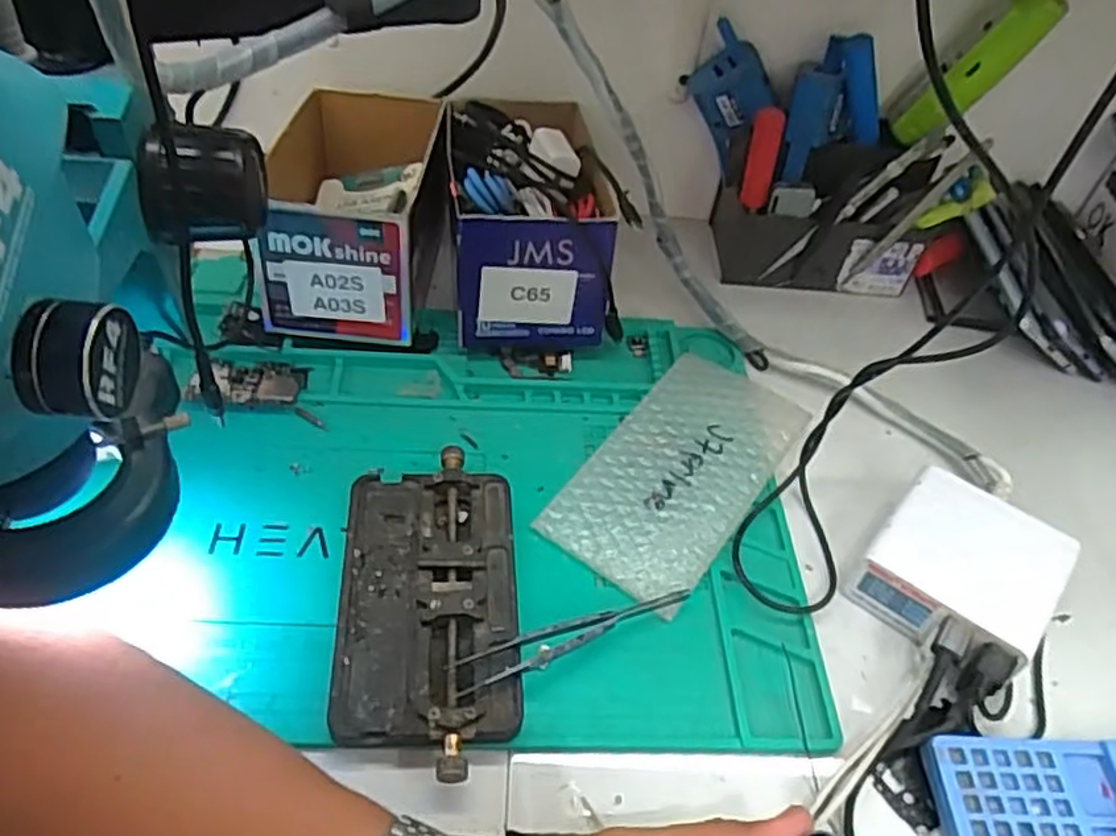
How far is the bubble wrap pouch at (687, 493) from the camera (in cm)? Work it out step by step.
Edges: (742, 373), (599, 575)
Real size ~ 14.6 cm
Size in pixels = sqrt((742 - 599)**2 + (575 - 373)**2) = 247 px
Focal length ~ 820 px
Depth = focal length * real size / size in pixels = 820 * 14.6 / 247 = 48.5 cm
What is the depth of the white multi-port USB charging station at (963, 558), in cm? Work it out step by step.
Edges: (876, 531), (1051, 620)
Real size ~ 10.5 cm
Size in pixels = sqrt((1051 - 876)**2 + (620 - 531)**2) = 196 px
Depth = focal length * real size / size in pixels = 820 * 10.5 / 196 = 43.9 cm
